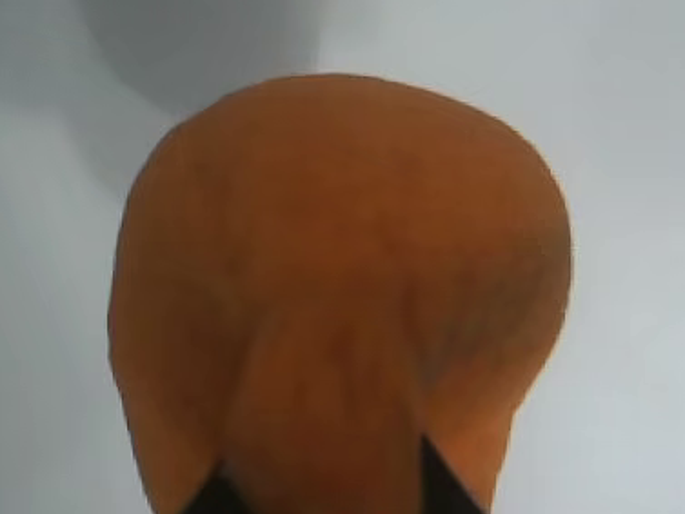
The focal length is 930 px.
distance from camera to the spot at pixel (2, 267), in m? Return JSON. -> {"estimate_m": 0.300}
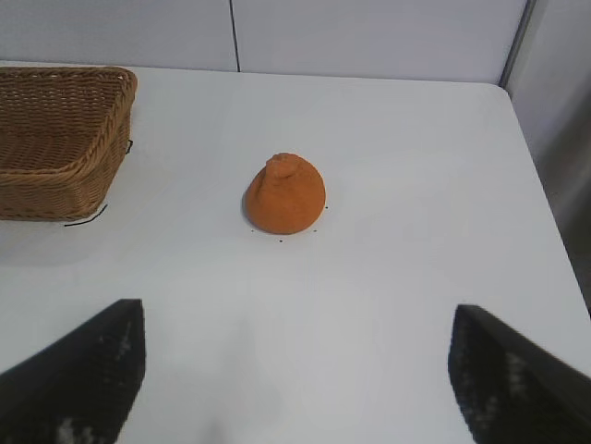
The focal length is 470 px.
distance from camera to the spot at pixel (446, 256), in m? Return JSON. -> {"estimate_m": 0.453}
